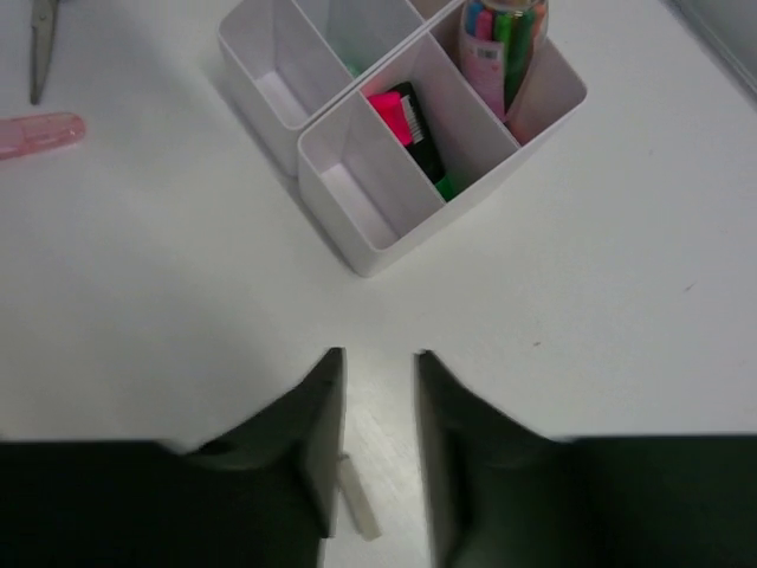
Question: If this photo were printed across a two-page spread, which page would the scissors be on, left or right?
Answer: Left

Question: Would shifting the gripper slightly rightward, as seen by the camera, bring it nearer to the scissors?
Answer: No

